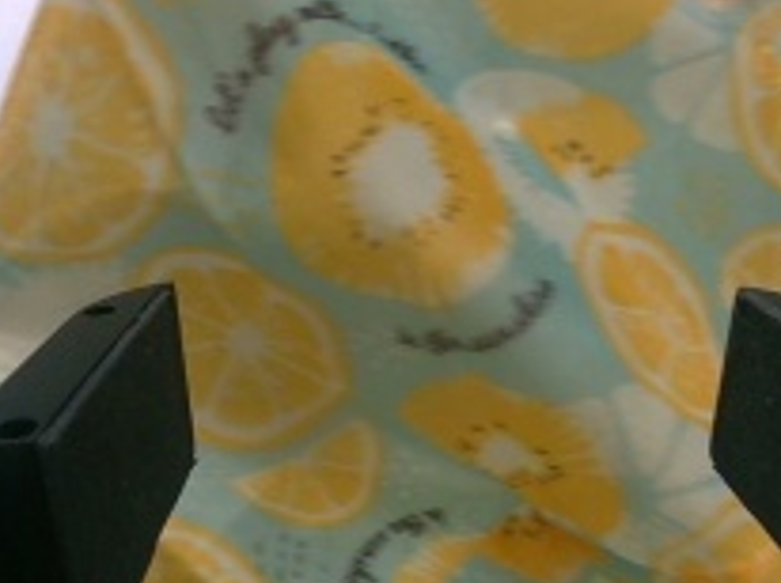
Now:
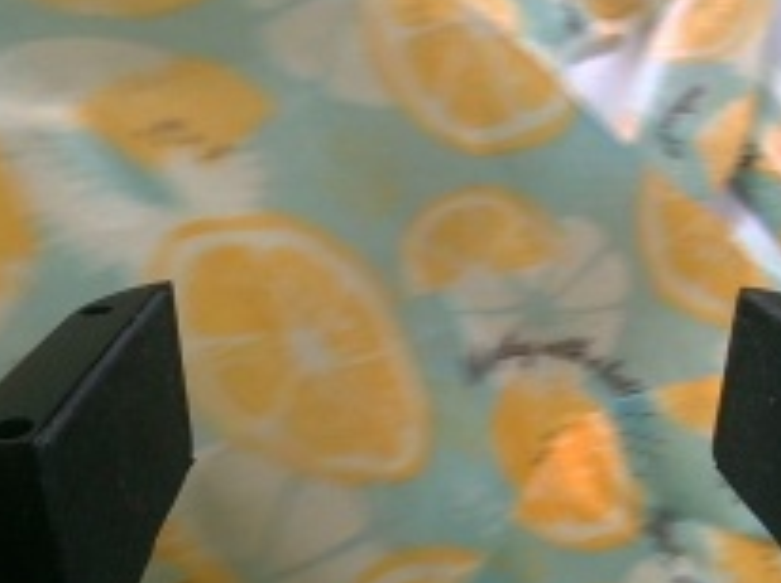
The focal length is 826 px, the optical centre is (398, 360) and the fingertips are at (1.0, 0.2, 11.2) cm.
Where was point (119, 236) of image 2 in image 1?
[553, 222]
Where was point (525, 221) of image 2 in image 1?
out of view
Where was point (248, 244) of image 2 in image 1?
[618, 245]
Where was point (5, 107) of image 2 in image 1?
[477, 116]
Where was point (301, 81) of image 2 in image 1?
[672, 123]
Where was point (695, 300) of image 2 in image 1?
out of view
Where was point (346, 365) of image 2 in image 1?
[689, 351]
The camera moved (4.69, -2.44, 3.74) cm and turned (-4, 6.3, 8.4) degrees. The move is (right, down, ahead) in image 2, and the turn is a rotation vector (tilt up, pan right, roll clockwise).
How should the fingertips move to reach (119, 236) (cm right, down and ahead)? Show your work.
Same point in image 1: (553, 222)
Lens distortion: small
Corrected for the turn = (553, 222) rotated by (4, -6.3, -8.4) degrees = (436, 150)
Parallax in x = 436 - 119 = 317 px
Pixels from centre = 436 - 398 = 38 px
Depth = (focal length * move right - pixels from centre * move ahead) / parallax = (826 * 4.69 - 38 * 3.74) / 317 = (3873.94 - 142.12) / 317 = 3731.82 / 317 = 11.8 cm
Right of the camera = (x - centre x) * depth / focal length = (119 - 398) * 11.8 / 826 = -4.0 cm
Down from the camera = (y - centre y) * depth / focal length = (236 - 360) * 11.8 / 826 = -1.8 cm
From the fingertips = (right, down, depth) - fingertips = (-4.0, -1.8, 11.8) - (1.0, 0.2, 11.2) = (-5.0, -2.0, 0.6) cm
Would the fingertips close on that exact spot? maybe
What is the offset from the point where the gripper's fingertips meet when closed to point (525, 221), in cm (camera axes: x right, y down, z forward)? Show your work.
Same point in image 1: out of view, so can't triangulate
Depth by eye ~ 16.3 cm
Right of the camera = (x - centre x) * depth / focal length = (525 - 398) * 16.3 / 826 = 2.5 cm
Down from the camera = (y - centre y) * depth / focal length = (221 - 360) * 16.3 / 826 = -2.7 cm
From the fingertips = (right, down, depth) - fingertips = (2.5, -2.7, 16.3) - (1.0, 0.2, 11.2) = (1.5, -2.9, 5.1) cm
Would the fingertips close on that exact spot? no
